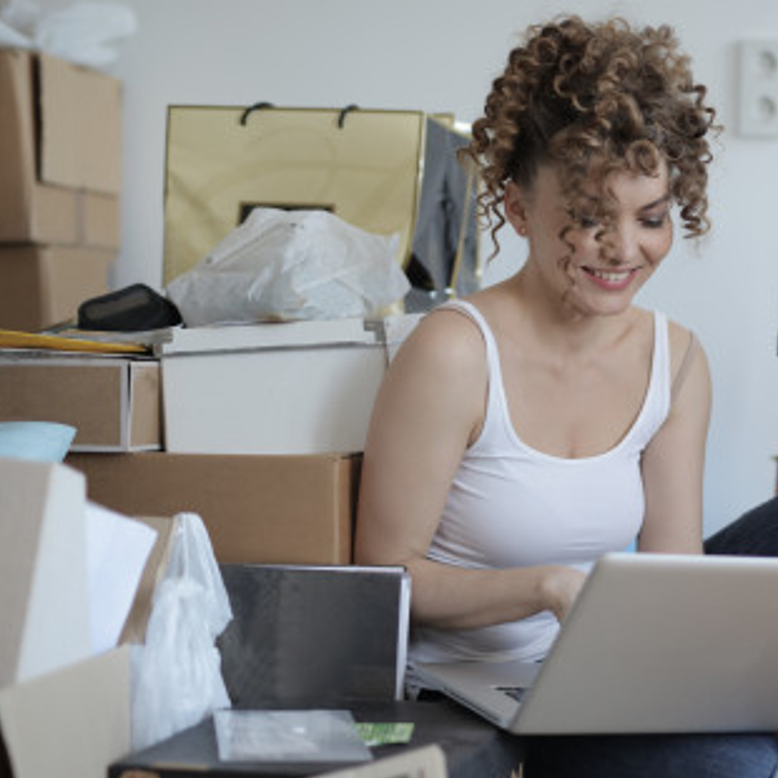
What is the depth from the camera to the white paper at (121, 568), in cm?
101.2
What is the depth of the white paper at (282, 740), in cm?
102.1
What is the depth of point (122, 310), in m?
1.49
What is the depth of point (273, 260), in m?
1.50
